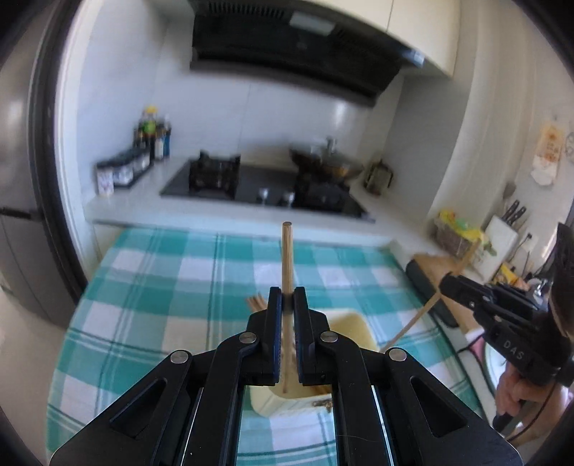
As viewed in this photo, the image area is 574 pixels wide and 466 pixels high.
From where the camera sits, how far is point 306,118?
3.217 feet

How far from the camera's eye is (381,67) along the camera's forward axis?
2.239ft

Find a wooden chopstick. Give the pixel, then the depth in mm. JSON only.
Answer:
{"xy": [287, 258], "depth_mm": 152}

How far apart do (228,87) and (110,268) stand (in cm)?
89.8

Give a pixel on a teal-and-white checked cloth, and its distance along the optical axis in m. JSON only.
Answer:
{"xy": [172, 287], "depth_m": 0.412}

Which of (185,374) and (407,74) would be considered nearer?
(185,374)

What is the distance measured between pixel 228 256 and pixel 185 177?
39.3 centimetres

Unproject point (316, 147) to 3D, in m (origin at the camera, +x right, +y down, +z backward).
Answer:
(0.124, -0.357, -0.822)

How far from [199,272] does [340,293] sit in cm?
33.6

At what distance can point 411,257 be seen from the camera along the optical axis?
62.1 cm

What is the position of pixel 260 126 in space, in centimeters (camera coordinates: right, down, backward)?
(-11.9, -53.5, -97.2)

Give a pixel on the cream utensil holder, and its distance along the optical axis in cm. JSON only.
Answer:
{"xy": [353, 328], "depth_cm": 30.6}

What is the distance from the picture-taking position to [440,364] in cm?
36.1

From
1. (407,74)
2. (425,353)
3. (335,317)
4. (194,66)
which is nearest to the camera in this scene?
(335,317)

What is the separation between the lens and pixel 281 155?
107.2 cm

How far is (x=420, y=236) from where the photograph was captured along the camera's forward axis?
31.32 inches

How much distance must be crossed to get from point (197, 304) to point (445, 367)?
1.908 feet

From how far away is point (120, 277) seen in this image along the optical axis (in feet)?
1.250

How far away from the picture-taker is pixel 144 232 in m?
0.517
